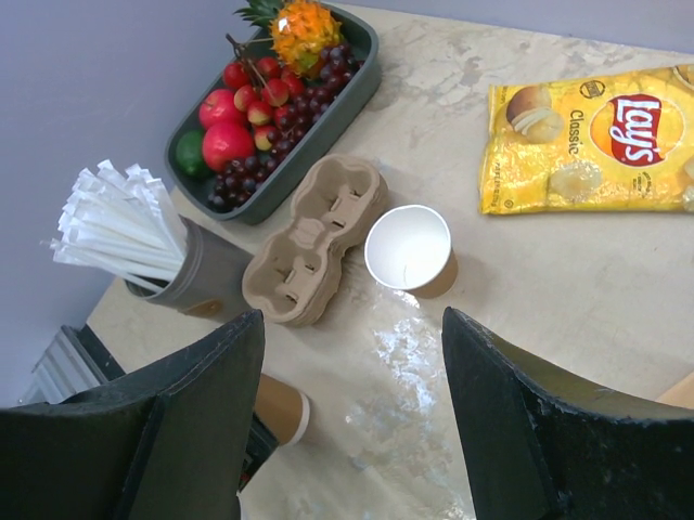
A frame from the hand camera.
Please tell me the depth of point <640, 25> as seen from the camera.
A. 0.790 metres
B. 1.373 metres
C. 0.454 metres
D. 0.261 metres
C

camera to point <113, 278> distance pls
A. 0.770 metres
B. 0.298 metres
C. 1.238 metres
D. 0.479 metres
A

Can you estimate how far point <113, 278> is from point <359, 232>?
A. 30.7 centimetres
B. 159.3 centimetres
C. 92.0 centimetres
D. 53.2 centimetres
D

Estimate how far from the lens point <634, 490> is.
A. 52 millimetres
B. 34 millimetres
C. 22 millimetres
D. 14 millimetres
A

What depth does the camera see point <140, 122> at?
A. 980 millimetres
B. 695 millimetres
B

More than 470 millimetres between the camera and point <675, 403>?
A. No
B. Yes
A

